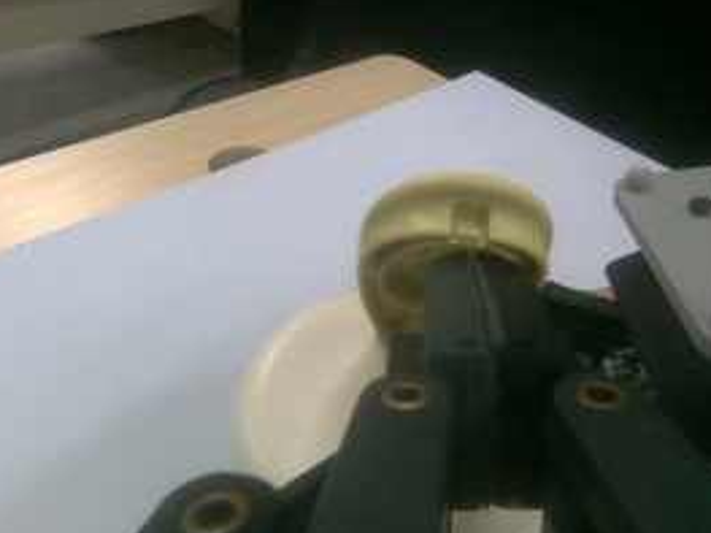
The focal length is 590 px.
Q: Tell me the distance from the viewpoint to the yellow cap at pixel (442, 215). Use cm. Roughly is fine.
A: Somewhere near 10 centimetres.
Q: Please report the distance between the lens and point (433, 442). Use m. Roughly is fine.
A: Roughly 0.06 metres.
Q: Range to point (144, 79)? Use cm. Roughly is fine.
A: Estimated at 175 centimetres.
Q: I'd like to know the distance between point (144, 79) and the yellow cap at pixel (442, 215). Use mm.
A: It's about 1843 millimetres.
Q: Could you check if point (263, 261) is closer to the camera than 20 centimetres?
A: no
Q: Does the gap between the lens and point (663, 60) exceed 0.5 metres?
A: yes
